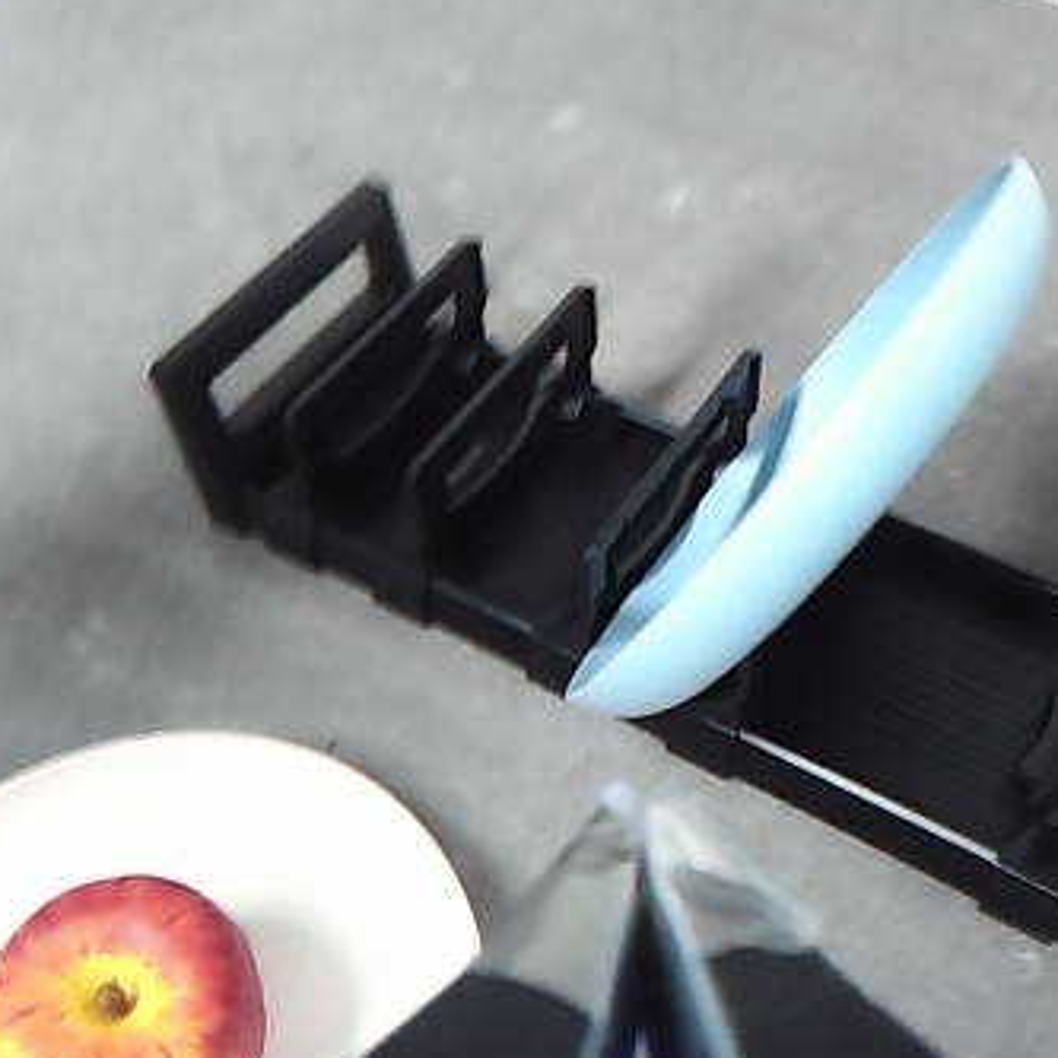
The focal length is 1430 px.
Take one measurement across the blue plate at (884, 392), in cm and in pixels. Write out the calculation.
Real span ~ 16.8 cm
Opposite edges: (617, 712), (1044, 203)
Apparent span = sqrt((1044 - 617)**2 + (712 - 203)**2) = 664 px
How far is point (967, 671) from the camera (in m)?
0.473
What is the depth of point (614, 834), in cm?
12.2
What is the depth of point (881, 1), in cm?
72.1
